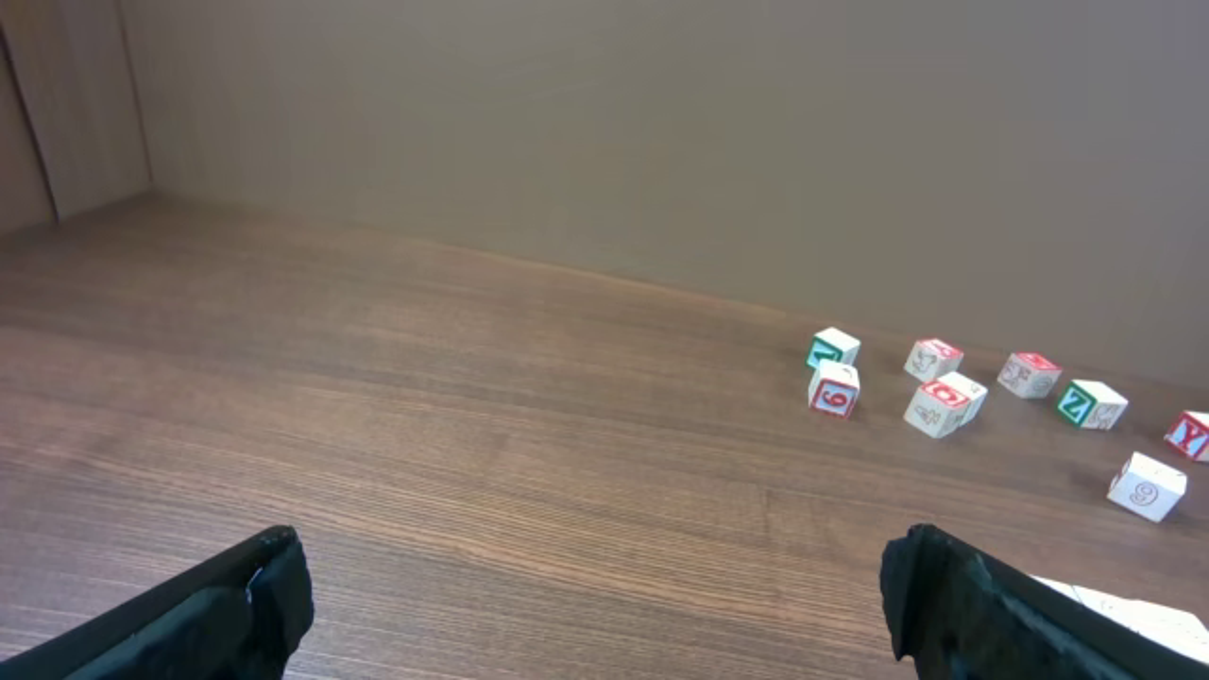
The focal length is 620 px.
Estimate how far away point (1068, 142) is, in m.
0.525
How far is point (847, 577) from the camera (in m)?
0.333
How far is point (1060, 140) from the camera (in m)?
0.525
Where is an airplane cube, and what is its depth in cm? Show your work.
Position in the image: (1147, 488)
Opposite edges: (1135, 512), (1160, 463)
Span in pixels = √((1160 - 1135)² + (512 - 463)²) = 55 px
Real span ≈ 3.8 cm
Distance = focal length × real span / span in pixels = 620 × 3.8 / 55 = 42.8 cm
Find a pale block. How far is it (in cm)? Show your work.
Position in the image: (834, 390)
Opposite edges: (825, 413), (842, 364)
Span in pixels = √((842 - 825)² + (413 - 364)²) = 52 px
Real span ≈ 3.9 cm
Distance = focal length × real span / span in pixels = 620 × 3.9 / 52 = 46.5 cm
